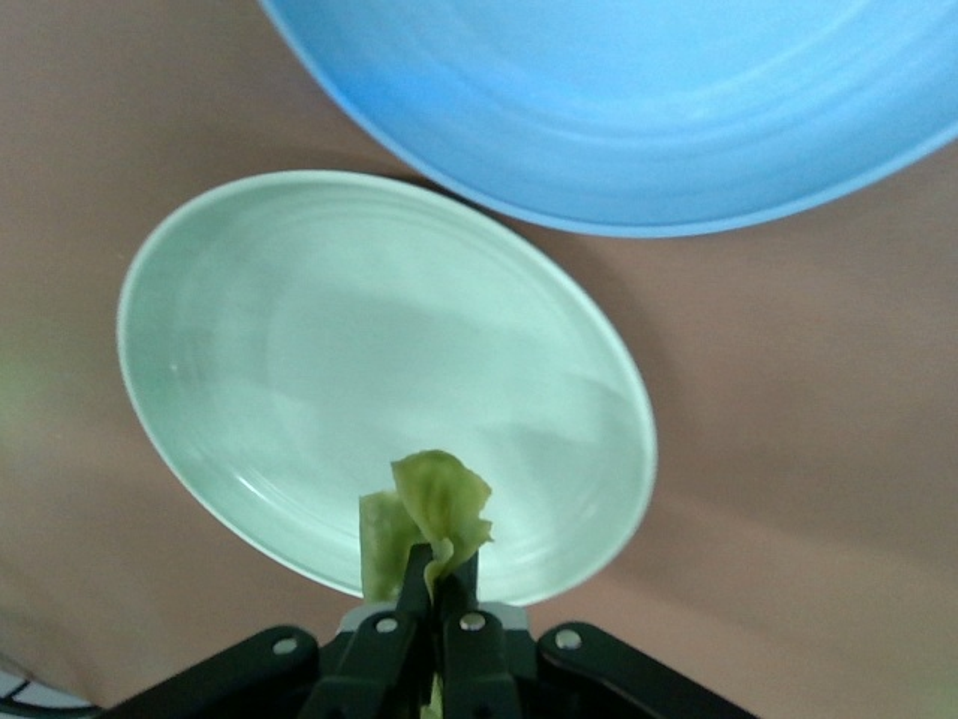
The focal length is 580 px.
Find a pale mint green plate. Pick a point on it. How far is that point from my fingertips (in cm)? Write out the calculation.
Where the fingertips would meet: at (444, 573), depth ≈ 16.4 cm
Pale mint green plate: at (301, 361), depth ≈ 22.4 cm
Ahead = object depth − fingertip depth = 22.4 − 16.4 = 6.0 cm
Right of the fingertips ≈ -5.9 cm
Down from the fingertips ≈ -6.0 cm
Distance = √(ahead² + right² + down²) = √(6.0² + (-5.9)² + (-6.0)²) = 10.3 cm
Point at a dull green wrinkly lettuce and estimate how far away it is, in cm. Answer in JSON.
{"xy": [430, 517], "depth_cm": 15.3}
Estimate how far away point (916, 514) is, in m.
0.20
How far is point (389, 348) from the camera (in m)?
0.21
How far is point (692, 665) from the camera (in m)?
0.28
